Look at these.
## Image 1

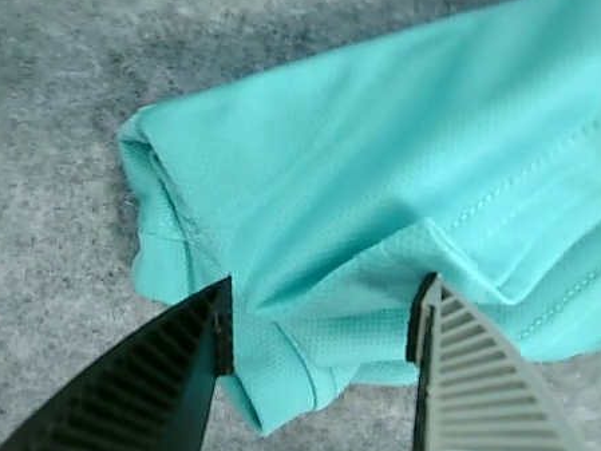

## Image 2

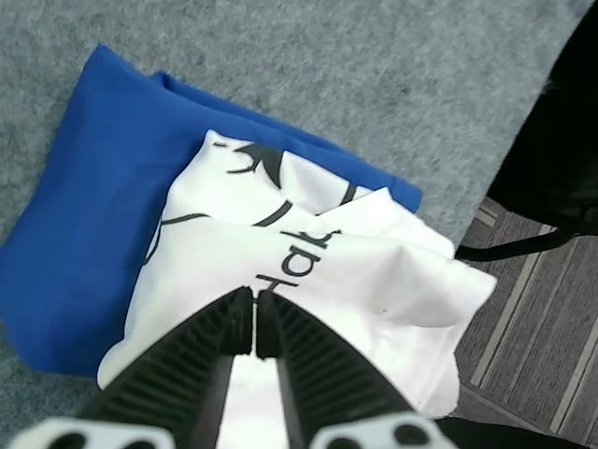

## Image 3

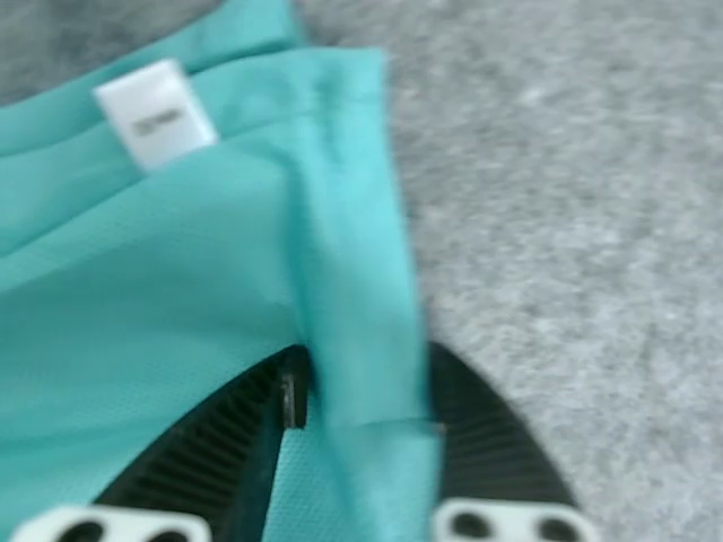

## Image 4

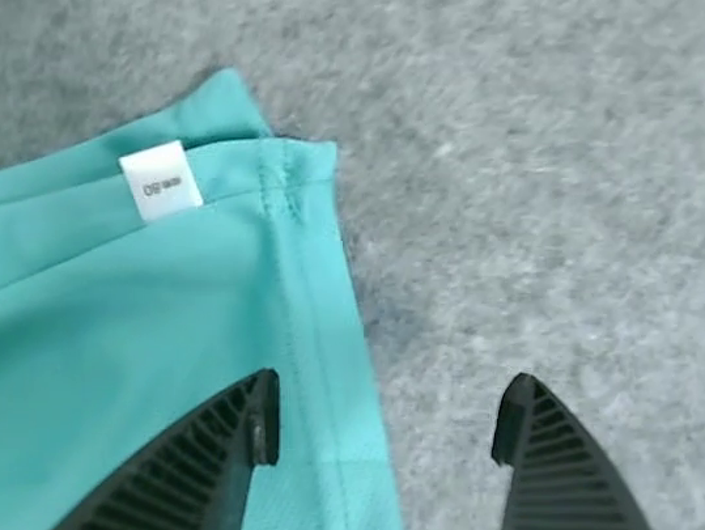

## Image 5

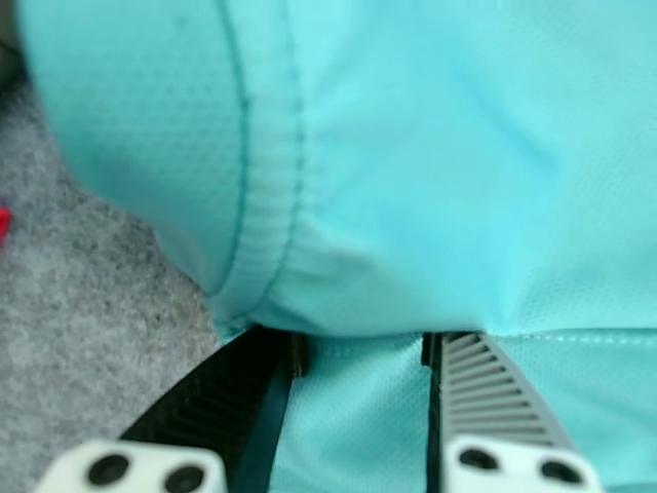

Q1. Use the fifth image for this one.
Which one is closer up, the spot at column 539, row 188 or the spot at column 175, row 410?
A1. The spot at column 175, row 410

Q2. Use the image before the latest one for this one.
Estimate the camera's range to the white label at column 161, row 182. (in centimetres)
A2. 15.9 centimetres

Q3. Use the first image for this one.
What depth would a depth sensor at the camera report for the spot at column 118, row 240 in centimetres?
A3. 18.7 centimetres

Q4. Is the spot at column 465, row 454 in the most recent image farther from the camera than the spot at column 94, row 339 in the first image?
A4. No

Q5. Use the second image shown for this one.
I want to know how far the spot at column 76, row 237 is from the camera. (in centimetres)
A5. 20.5 centimetres

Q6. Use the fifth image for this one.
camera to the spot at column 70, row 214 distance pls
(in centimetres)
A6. 13.2 centimetres

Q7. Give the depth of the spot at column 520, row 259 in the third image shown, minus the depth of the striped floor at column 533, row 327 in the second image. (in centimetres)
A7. -114.4 centimetres

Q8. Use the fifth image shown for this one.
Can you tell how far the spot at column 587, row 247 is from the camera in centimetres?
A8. 12.0 centimetres

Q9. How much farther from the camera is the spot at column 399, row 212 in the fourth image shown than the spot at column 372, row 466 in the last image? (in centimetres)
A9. 3.1 centimetres

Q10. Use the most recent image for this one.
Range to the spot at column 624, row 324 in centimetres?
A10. 12.2 centimetres

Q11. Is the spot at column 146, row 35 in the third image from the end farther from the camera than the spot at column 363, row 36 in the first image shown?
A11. No

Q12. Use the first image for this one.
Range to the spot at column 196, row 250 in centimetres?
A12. 16.4 centimetres

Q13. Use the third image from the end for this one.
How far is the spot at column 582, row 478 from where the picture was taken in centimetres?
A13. 13.7 centimetres

